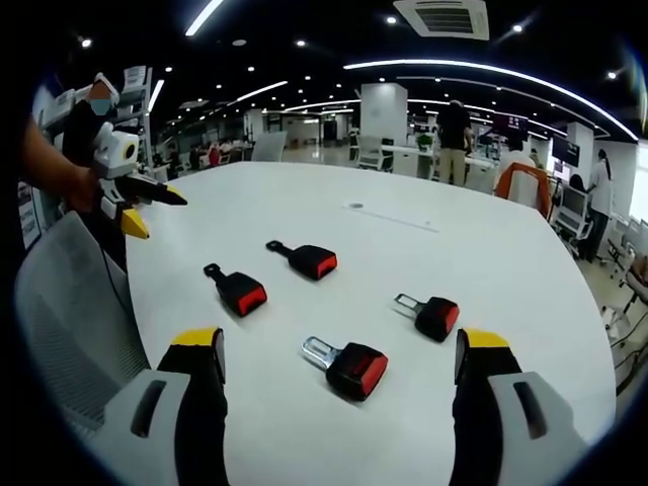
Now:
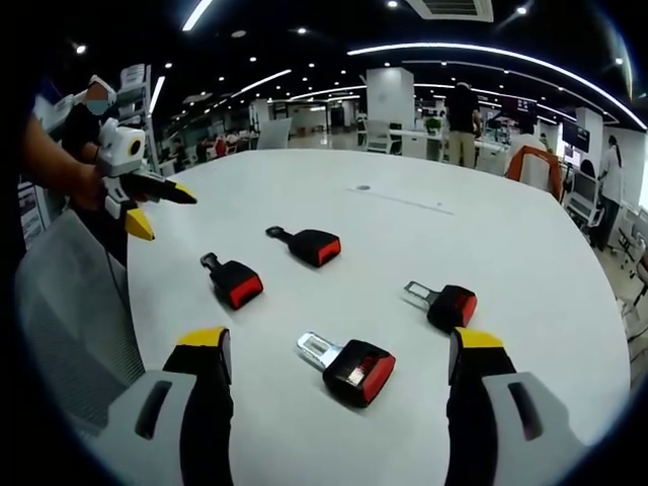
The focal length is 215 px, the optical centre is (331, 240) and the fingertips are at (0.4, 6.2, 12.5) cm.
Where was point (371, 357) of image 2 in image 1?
[367, 357]
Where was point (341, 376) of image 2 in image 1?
[342, 373]
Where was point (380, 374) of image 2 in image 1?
[375, 371]
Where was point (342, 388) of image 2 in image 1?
[343, 384]
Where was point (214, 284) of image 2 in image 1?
[220, 293]
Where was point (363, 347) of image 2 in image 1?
[361, 349]
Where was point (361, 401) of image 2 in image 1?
[360, 395]
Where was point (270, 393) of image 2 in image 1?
[278, 390]
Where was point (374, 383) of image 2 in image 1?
[370, 379]
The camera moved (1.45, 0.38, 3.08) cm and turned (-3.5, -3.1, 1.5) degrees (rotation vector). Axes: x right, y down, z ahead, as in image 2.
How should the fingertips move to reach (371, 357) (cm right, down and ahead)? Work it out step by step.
In image 1: (367, 357)
Lens distortion: noticeable, but triangulation still works here
Without the rotation = (367, 357) rotated by (3.5, 3.1, -1.5) degrees = (381, 341)
Parallax in y = 341 - 357 = -16 px
Pixels from centre = 341 - 240 = 101 px
Depth = (focal length * move down - pixels from centre * move ahead) / parallax = (215 * 0.38 - 101 * 3.08) / (-16) = (81.7 - 311.08) / (-16) = -229.38 / (-16) = 14.3 cm
Right of the camera ~ 3.0 cm
Down from the camera ~ 8.9 cm
Offset = (right, down, depth) - fingertips = (3.0, 8.9, 14.3) - (0.4, 6.2, 12.5) = (2.6, 2.7, 1.8) cm
Between the fingers? no
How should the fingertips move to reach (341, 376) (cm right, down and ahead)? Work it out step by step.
In image 1: (342, 373)
Lens distortion: noticeable, but triangulation still works here
Without the rotation = (342, 373) rotated by (3.5, 3.1, -1.5) degrees = (356, 356)
Parallax in y = 356 - 376 = -20 px
Pixels from centre = 356 - 240 = 116 px
Depth = (focal length * move down - pixels from centre * move ahead) / parallax = (215 * 0.38 - 116 * 3.08) / (-20) = (81.7 - 357.28) / (-20) = -275.58 / (-20) = 13.8 cm
Right of the camera ~ 0.8 cm
Down from the camera ~ 10.2 cm
Offset = (right, down, depth) - fingertips = (0.8, 10.2, 13.8) - (0.4, 6.2, 12.5) = (0.4, 4.0, 1.3) cm
Between the fingers? no
